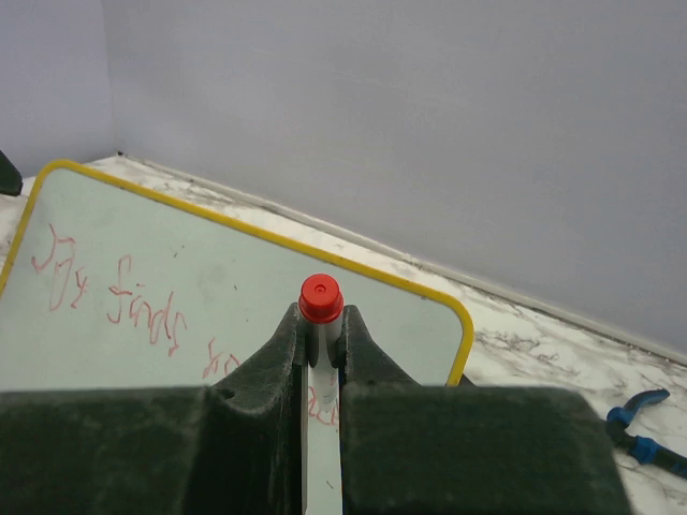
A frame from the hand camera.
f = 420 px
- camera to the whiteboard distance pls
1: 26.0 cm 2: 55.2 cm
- 1
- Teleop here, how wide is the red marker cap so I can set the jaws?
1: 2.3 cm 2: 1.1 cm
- 2
